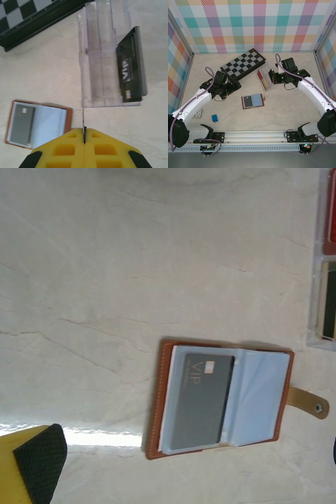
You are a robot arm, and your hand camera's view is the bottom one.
> Which is farther away in this picture, the grey VIP card located at 200,401 or the table located at 118,273?
the grey VIP card
> How long is it, the grey VIP card located at 200,401?
3.4 inches
